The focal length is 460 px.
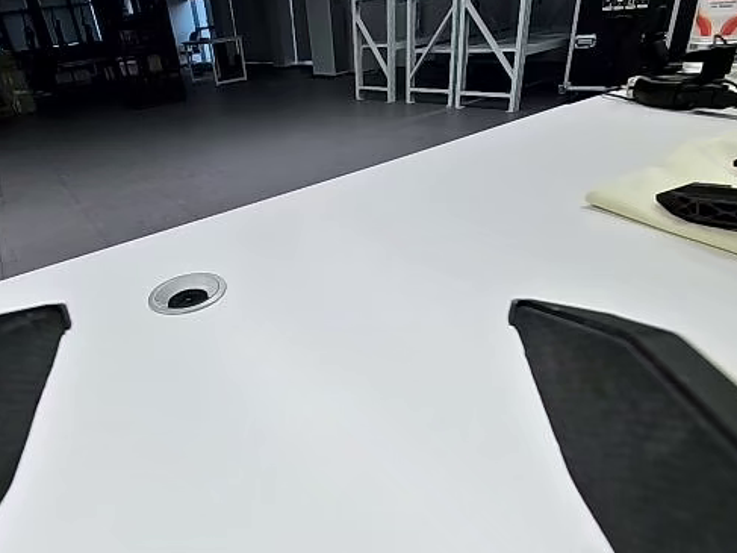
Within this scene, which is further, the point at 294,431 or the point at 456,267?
the point at 456,267

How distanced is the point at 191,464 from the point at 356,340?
0.433 ft

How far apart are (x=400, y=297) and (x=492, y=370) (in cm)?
10.2

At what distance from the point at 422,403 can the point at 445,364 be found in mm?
38

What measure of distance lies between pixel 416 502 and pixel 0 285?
42.8 cm

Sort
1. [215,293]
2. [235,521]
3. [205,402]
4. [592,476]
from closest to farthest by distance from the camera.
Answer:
[592,476]
[235,521]
[205,402]
[215,293]

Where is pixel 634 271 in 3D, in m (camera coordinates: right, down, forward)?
(0.198, -0.002, 0.368)

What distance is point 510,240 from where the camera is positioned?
434 mm

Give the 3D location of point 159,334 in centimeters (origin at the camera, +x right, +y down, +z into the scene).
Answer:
(-15.5, 4.3, 32.4)

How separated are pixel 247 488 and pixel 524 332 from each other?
0.16 meters

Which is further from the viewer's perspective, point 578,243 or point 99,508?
point 578,243

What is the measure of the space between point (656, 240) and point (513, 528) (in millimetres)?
318

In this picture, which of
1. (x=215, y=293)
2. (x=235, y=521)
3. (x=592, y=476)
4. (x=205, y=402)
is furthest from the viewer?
(x=215, y=293)

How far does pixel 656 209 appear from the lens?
441 millimetres

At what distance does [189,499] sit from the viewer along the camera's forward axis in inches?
7.79

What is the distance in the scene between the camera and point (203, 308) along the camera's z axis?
1.157ft

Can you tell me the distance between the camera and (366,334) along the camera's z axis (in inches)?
12.33

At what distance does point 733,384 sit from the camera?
60 mm

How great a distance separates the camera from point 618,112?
2.671ft

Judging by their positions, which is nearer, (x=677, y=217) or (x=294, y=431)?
(x=294, y=431)

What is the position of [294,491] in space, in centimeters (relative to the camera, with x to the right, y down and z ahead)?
(-3.4, 9.8, 20.1)

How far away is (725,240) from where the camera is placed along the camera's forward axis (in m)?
0.39

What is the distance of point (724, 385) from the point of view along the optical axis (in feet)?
0.19
